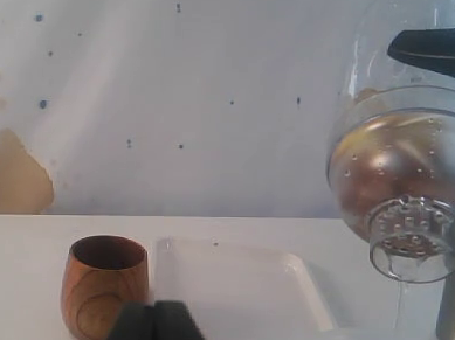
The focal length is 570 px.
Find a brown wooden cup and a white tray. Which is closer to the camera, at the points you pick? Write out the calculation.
Brown wooden cup: pixel (103, 283), depth ~ 39.5 cm
White tray: pixel (262, 283), depth ~ 52.7 cm
Depths: 39.5 < 52.7
Closer to the camera: brown wooden cup
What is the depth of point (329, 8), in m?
0.615
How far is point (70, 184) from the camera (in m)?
0.642
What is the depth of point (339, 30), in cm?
62.6
